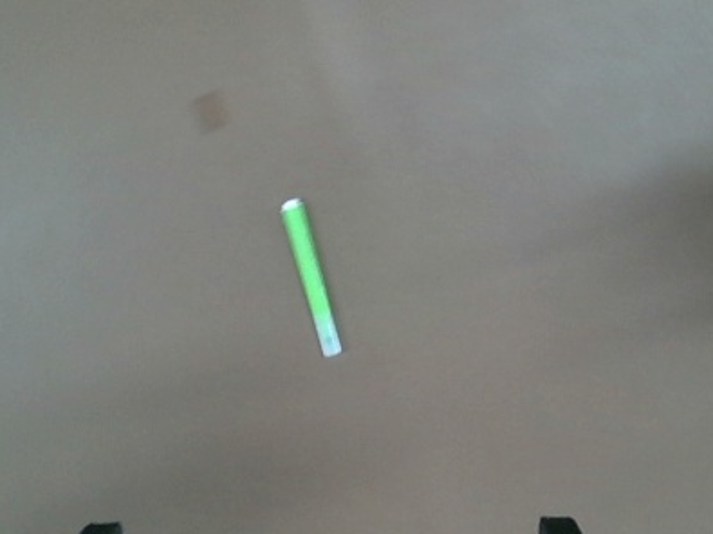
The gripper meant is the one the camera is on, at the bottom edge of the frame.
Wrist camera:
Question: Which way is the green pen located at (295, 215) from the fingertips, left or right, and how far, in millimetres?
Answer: Left: 60mm.

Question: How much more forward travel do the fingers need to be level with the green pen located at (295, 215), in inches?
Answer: 16.5in.

